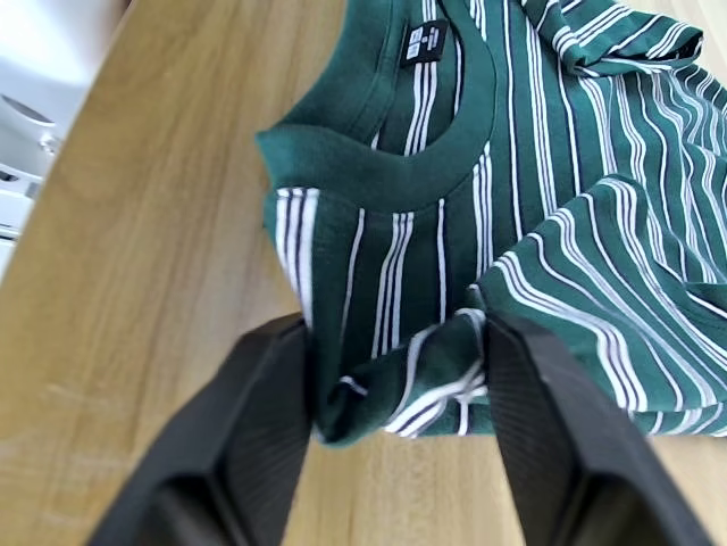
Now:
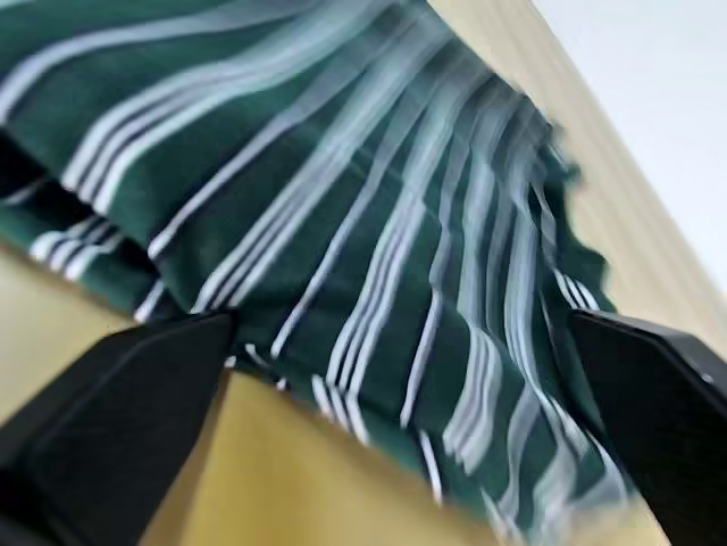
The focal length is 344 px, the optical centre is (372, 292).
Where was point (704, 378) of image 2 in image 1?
on the gripper
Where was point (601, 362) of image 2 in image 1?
on the gripper
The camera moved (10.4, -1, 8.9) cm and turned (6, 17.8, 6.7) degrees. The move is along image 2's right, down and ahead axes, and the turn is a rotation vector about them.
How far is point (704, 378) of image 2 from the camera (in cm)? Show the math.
Match in image 1: it moves with the camera, so can't triangulate
Estimated depth: about 5.3 cm
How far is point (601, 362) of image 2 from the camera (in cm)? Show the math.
Match in image 1: it moves with the camera, so can't triangulate
Estimated depth: about 7.9 cm
